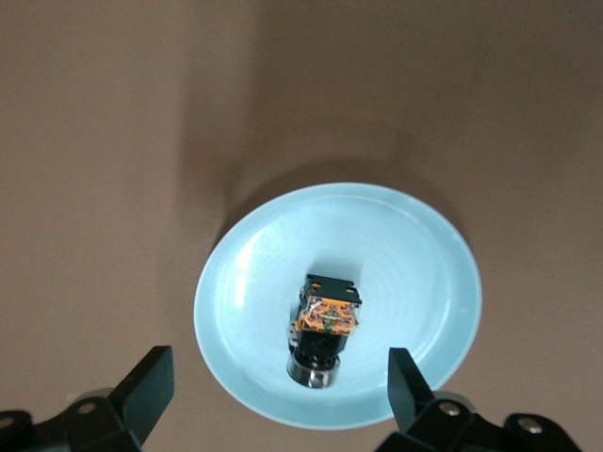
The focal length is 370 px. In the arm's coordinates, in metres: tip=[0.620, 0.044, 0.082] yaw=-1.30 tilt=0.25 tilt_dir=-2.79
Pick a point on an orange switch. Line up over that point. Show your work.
Orange switch: at (326, 324)
Going straight down, the gripper lands at: (285, 286)
Offset right in the picture ≈ 0.024 m
Offset up in the picture ≈ -0.014 m
Picture right, in the arm's axes = (cos(yaw), sin(yaw)) = (cos(-1.30), sin(-1.30)) = (0.267, -0.964)
Picture up, in the arm's axes = (-sin(yaw), cos(yaw)) = (0.964, 0.267)
Move = offset right * picture right + offset up * picture up = 0.024 * (0.267, -0.964) + (-0.014) * (0.964, 0.267) = (-0.007, -0.027) m
New position = tip + move = (0.620, 0.044) + (-0.007, -0.027) = (0.613, 0.017) m
Length of the move = sqrt((-0.007)^2 + (-0.027)^2) = 0.028 m
Already lined up (within 0.02 m)? 0.028 >= 0.02, so no
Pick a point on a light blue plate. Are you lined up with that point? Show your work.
Light blue plate: at (405, 249)
Going straight down, the gripper lands at: (285, 286)
Offset right in the picture ≈ 0.076 m
Offset up in the picture ≈ 0.024 m
Picture right, in the arm's axes = (cos(yaw), sin(yaw)) = (cos(-1.30), sin(-1.30)) = (0.267, -0.964)
Picture up, in the arm's axes = (-sin(yaw), cos(yaw)) = (0.964, 0.267)
Move = offset right * picture right + offset up * picture up = 0.076 * (0.267, -0.964) + 0.024 * (0.964, 0.267) = (0.043, -0.067) m
New position = tip + move = (0.620, 0.044) + (0.043, -0.067) = (0.663, -0.023) m
Length of the move = sqrt(0.043^2 + (-0.067)^2) = 0.080 m
Lined up (within 0.02 m)? 0.080 >= 0.02, so no
